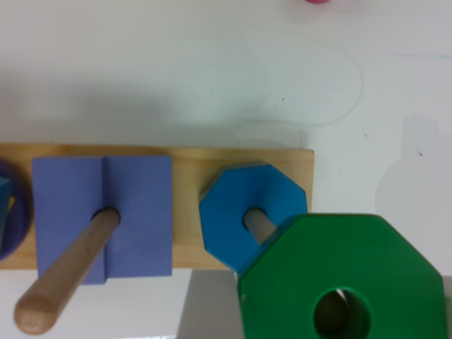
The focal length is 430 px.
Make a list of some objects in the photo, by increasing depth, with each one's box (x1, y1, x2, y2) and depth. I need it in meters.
1. purple rectangular block: [32, 155, 172, 284], 0.257 m
2. blue octagonal block: [199, 164, 308, 274], 0.275 m
3. purple round block: [0, 160, 31, 261], 0.284 m
4. wooden peg board: [0, 144, 314, 270], 0.303 m

